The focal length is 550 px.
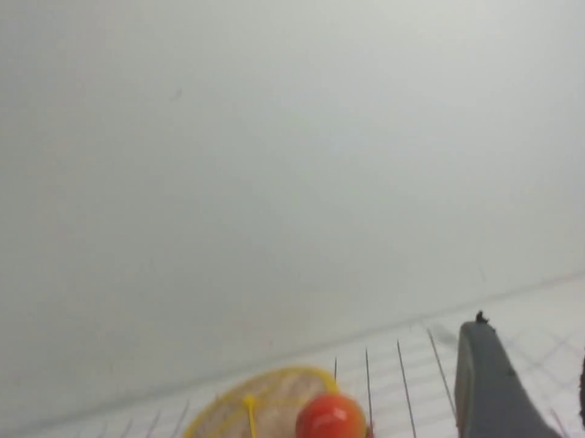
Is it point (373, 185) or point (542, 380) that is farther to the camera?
point (373, 185)

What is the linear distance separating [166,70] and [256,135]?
141 millimetres

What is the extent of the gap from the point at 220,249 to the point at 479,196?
368mm

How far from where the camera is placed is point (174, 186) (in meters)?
0.77

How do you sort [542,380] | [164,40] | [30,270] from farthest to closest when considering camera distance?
[30,270] → [164,40] → [542,380]

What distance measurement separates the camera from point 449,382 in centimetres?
65.4

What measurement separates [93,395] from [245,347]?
0.25 meters

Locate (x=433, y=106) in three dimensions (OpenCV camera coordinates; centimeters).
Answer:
(18.4, -14.8, 71.6)

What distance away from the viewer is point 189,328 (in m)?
0.82

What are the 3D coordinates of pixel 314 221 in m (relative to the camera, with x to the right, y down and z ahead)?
(0.030, 0.004, 0.767)

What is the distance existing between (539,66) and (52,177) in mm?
660

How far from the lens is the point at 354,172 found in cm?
74.4

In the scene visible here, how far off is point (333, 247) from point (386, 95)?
22.0 cm

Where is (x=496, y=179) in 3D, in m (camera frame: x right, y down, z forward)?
(0.277, -0.054, 0.738)

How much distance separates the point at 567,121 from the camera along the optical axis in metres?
0.71

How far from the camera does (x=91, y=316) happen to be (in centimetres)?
82.4

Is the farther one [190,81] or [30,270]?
[30,270]

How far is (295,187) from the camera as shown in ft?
2.48

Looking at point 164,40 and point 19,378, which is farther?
point 19,378

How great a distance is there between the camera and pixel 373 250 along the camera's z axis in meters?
0.78

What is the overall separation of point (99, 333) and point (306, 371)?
31.3cm

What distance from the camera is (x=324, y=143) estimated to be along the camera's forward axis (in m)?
0.74

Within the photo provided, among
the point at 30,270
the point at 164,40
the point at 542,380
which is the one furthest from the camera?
the point at 30,270
